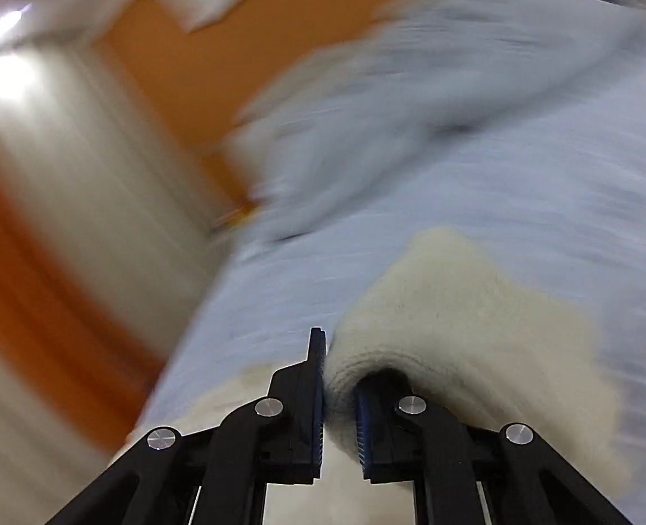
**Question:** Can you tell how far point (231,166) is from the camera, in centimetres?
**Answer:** Point (231,166) sits about 209.0 cm away.

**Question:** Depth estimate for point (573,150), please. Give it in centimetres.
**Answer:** 41.8 cm.

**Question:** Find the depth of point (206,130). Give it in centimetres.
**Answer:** The depth is 197.4 cm.

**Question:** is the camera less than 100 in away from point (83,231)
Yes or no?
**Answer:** Yes

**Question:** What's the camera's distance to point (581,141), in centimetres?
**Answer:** 41.3 cm, roughly.

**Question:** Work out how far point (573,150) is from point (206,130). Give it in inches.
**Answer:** My estimate is 79.8 in.

